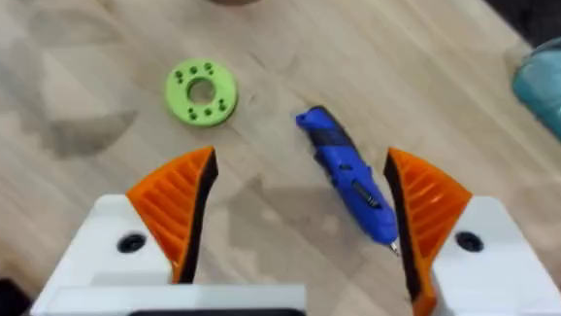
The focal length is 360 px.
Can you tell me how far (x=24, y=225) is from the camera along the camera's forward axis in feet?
1.455

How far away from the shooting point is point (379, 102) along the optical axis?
1.622ft

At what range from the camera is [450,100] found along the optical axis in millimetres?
505

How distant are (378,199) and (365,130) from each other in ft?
0.335

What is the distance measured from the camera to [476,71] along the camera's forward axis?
0.512m

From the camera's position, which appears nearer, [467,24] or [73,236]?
[73,236]

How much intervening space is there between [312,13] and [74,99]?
0.334 metres

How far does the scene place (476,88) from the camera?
0.510m

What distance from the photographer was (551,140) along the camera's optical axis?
0.515 metres

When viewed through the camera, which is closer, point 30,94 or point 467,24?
point 30,94

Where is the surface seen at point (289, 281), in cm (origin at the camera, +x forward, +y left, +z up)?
(46.8, -1.2, -16.1)

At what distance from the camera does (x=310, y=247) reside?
1.550ft

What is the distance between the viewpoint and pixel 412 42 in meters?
0.505

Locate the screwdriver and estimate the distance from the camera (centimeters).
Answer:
(351, 184), 44.1 centimeters

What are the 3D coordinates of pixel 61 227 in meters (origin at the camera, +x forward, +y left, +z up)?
(0.447, 0.268, -0.085)

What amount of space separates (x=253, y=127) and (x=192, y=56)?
12.4 cm

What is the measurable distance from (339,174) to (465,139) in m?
0.207
